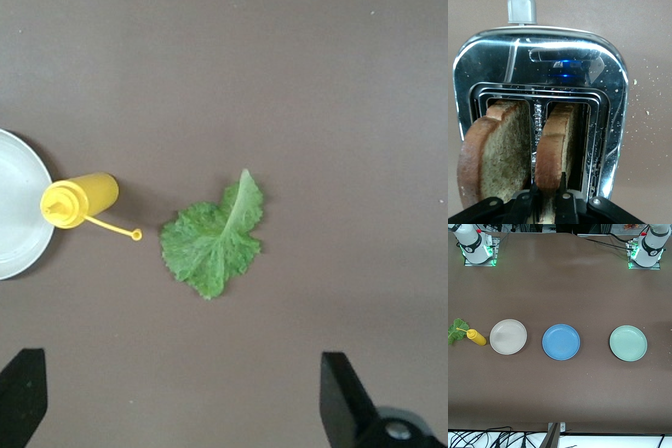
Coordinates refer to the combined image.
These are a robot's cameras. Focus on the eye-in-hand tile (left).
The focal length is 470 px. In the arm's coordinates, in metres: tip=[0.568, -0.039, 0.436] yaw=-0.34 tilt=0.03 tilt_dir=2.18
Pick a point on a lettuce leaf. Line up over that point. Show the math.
Lettuce leaf: pixel (216, 240)
Where the gripper would land: (215, 205)
Offset right in the picture ~ 0.000 m
Offset up in the picture ~ -0.041 m
Picture right, in the arm's axes = (cos(yaw), sin(yaw)) = (cos(-0.34), sin(-0.34)) = (0.943, -0.333)
Picture up, in the arm's axes = (-sin(yaw), cos(yaw)) = (0.333, 0.943)
Move = offset right * picture right + offset up * picture up = 0.000 * (0.943, -0.333) + (-0.041) * (0.333, 0.943) = (-0.014, -0.039) m
New position = tip + move = (0.568, -0.039) + (-0.014, -0.039) = (0.554, -0.078) m
Length of the move = sqrt((-0.014)**2 + (-0.039)**2) = 0.041 m
Already lined up (within 0.02 m)? 0.041 >= 0.02, so no
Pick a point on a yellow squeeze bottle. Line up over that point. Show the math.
Yellow squeeze bottle: pixel (79, 201)
Where the gripper would land: (215, 205)
Offset right in the picture ~ -0.129 m
Offset up in the picture ~ 0.023 m
Picture right, in the arm's axes = (cos(yaw), sin(yaw)) = (cos(-0.34), sin(-0.34)) = (0.943, -0.333)
Picture up, in the arm's axes = (-sin(yaw), cos(yaw)) = (0.333, 0.943)
Move = offset right * picture right + offset up * picture up = -0.129 * (0.943, -0.333) + 0.023 * (0.333, 0.943) = (-0.114, 0.065) m
New position = tip + move = (0.568, -0.039) + (-0.114, 0.065) = (0.454, 0.026) m
Length of the move = sqrt((-0.114)**2 + 0.065**2) = 0.131 m
Already lined up (within 0.02 m)? 0.131 >= 0.02, so no
